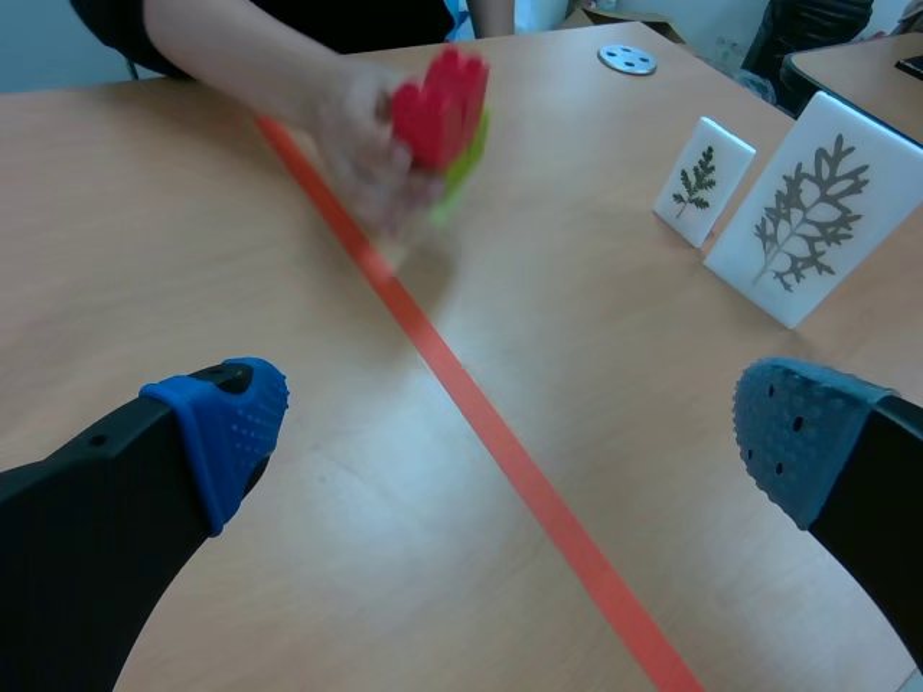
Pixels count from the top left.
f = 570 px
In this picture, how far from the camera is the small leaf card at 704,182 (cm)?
approx. 46.2 centimeters
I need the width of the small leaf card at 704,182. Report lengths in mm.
approx. 54 millimeters
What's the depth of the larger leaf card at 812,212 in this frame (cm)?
approx. 39.5 centimeters
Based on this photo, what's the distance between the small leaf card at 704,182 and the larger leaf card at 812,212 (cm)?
approx. 9.3 centimeters
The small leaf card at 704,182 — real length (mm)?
approx. 90 millimeters
